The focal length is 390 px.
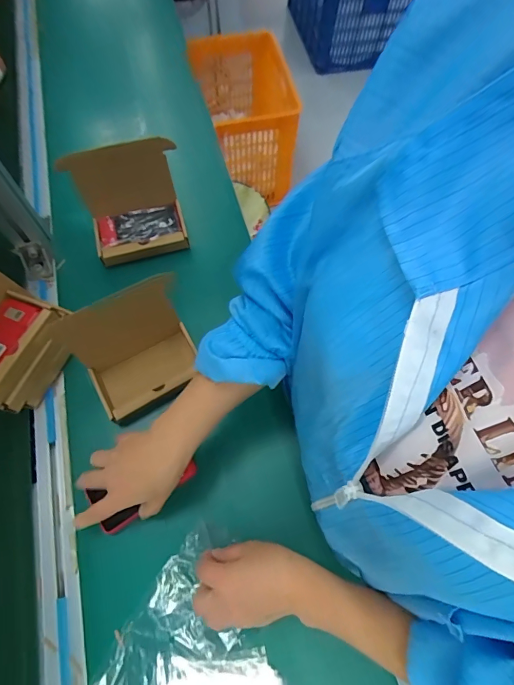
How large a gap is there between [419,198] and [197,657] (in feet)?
1.51

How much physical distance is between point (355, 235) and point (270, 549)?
310mm

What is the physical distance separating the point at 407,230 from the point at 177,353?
394mm

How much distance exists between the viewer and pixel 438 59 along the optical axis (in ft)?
0.61

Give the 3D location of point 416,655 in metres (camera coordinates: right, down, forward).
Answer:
(0.113, 0.221, 0.275)

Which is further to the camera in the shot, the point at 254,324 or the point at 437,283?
the point at 254,324

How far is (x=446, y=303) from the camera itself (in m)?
0.17

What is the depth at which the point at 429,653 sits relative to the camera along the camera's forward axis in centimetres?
26.9

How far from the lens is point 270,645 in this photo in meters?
0.41

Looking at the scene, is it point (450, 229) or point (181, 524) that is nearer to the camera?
point (450, 229)

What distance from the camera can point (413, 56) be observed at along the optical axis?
19.4 centimetres

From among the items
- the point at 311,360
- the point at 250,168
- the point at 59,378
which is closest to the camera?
the point at 311,360

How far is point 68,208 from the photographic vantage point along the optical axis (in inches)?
22.47

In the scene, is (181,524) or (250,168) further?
(250,168)

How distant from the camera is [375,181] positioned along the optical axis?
20.8 cm

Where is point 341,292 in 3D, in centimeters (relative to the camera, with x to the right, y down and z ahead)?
(5.4, -3.2, 25.1)

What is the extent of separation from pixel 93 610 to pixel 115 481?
6.13 inches

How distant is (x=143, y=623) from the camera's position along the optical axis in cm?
41.0

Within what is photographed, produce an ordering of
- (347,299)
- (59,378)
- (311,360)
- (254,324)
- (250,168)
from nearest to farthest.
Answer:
(347,299) < (311,360) < (254,324) < (59,378) < (250,168)

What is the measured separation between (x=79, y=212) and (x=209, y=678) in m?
0.60

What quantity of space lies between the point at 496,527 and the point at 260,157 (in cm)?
168.0

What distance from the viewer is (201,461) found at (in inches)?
18.06

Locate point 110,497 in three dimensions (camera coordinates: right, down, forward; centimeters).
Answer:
(-14.7, 15.6, 39.2)
